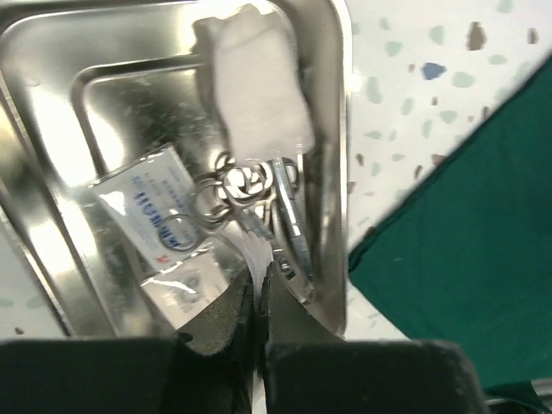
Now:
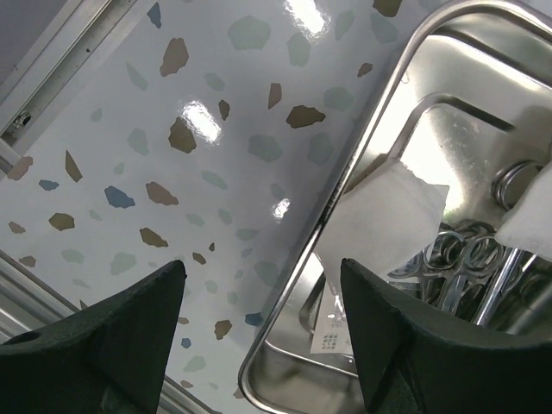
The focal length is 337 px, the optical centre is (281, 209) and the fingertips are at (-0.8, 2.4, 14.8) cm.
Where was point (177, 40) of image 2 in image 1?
out of view
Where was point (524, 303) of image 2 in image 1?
[319, 184]
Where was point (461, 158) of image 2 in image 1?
[157, 116]
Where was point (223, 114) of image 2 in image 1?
out of view
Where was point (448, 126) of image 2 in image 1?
[116, 97]
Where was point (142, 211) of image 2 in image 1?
out of view
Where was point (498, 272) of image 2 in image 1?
[276, 184]
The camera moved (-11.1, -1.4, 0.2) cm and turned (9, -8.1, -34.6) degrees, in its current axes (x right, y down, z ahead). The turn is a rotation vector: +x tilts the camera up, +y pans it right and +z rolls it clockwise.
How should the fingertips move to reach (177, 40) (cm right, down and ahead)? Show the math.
In image 1: out of view, so can't triangulate
Depth ≈ 17.0 cm
Right of the camera = (x - centre x) * depth / focal length = (177 - 281) * 17.0 / 337 = -5.2 cm
Down from the camera = (y - centre y) * depth / focal length = (40 - 209) * 17.0 / 337 = -8.5 cm
From the fingertips = (right, down, depth) - fingertips = (-5.2, -8.5, 17.0) - (-0.8, 2.4, 14.8) = (-4.4, -10.9, 2.2) cm
Between the fingers? no
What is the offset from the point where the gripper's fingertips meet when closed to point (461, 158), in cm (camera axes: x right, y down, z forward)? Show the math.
In image 1: (157, 116)
Lens distortion: small
With the camera's turn undone = (157, 116) rotated by (-9, 8.1, 34.6) degrees = (264, 134)
Disparity in x = 264 - 461 = -197 px
Pixels from centre = 264 - 281 = -17 px
Depth = (focal length * move right - pixels from centre * move ahead) / disparity = (337 * (-11.1) - (-17) * 0.2) / (-197) = (-3740.7 - (-3.4)) / (-197) = -3737.3 / (-197) = 19.0 cm
Right of the camera ≈ 10.3 cm
Down from the camera ≈ -2.9 cm
From the fingertips = (right, down, depth) - fingertips = (10.3, -2.9, 19.0) - (-0.8, 2.4, 14.8) = (11.1, -5.3, 4.2) cm
Between the fingers? no
